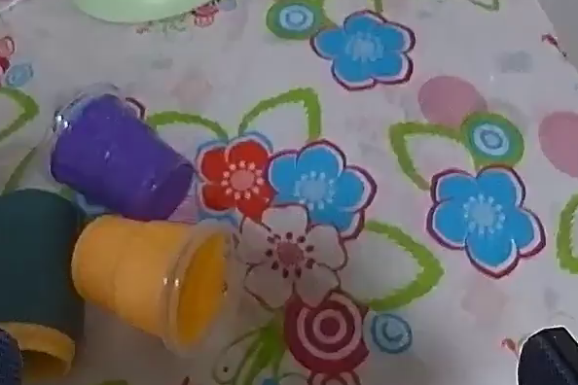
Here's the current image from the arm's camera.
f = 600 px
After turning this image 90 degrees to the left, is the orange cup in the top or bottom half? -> bottom
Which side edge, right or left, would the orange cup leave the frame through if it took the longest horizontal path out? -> right
